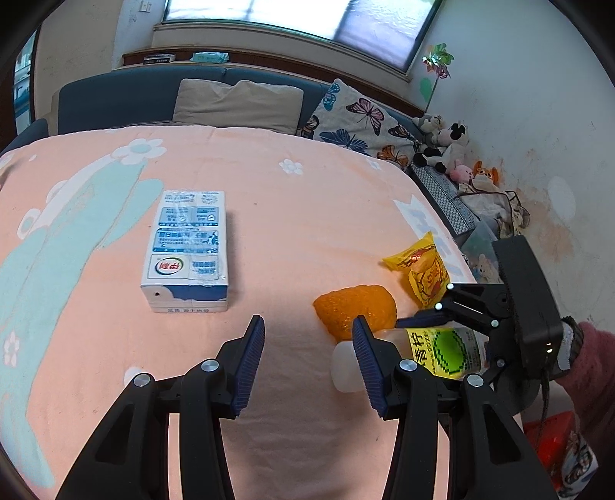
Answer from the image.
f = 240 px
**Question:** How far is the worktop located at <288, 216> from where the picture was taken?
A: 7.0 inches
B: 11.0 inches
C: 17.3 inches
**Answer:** B

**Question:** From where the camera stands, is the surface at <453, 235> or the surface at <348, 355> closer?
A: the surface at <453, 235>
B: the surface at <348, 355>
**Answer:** B

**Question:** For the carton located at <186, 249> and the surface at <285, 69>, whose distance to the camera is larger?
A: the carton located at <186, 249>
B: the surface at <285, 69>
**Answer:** B

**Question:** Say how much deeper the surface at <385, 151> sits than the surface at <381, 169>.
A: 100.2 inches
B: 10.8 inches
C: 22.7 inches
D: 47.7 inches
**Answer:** C

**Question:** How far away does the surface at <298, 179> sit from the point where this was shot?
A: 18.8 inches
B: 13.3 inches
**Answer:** B

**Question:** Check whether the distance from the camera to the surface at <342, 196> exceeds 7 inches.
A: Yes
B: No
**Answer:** A

